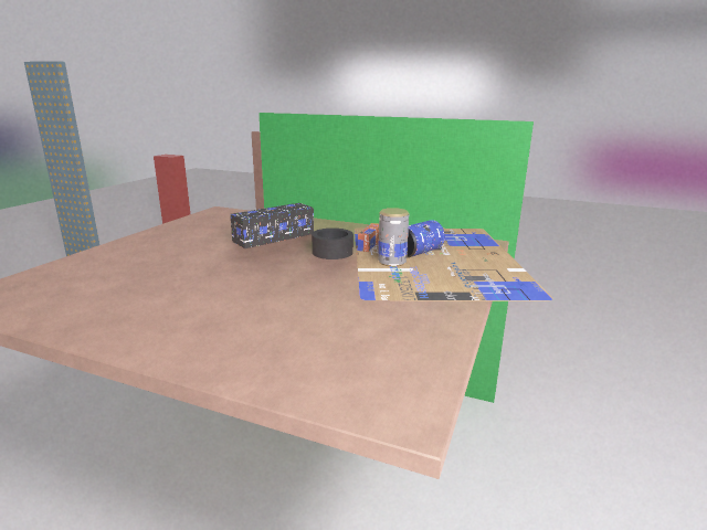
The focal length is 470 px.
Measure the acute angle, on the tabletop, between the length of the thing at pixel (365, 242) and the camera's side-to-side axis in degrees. 70
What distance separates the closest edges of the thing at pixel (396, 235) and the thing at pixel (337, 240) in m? 0.07
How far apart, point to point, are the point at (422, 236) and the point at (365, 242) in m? 0.14
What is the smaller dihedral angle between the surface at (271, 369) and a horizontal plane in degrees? 0
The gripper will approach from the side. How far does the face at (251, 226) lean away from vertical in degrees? 0
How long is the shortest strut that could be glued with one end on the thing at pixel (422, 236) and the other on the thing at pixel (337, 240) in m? 0.10
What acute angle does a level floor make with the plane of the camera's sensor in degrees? 69
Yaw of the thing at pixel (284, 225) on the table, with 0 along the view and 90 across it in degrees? 50
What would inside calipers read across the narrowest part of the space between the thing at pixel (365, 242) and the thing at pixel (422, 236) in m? 0.06
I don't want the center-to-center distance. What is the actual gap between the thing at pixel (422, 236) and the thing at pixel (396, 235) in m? 0.01
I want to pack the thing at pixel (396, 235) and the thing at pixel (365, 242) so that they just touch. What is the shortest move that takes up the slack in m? 0.05
